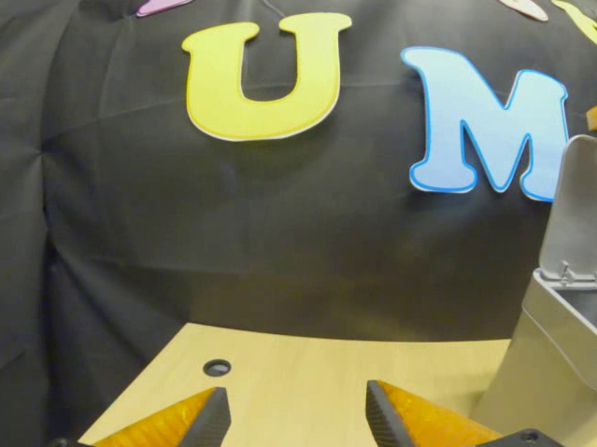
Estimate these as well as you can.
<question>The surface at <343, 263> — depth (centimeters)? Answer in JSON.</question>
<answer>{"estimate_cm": 55.2}</answer>
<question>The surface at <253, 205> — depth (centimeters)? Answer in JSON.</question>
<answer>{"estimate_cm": 55.3}</answer>
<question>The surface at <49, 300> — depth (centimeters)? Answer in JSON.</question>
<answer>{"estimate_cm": 58.7}</answer>
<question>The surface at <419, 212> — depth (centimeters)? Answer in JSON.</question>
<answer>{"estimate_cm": 50.6}</answer>
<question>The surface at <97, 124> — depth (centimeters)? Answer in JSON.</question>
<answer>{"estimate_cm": 56.9}</answer>
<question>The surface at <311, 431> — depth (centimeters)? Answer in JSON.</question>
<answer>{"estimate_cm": 36.2}</answer>
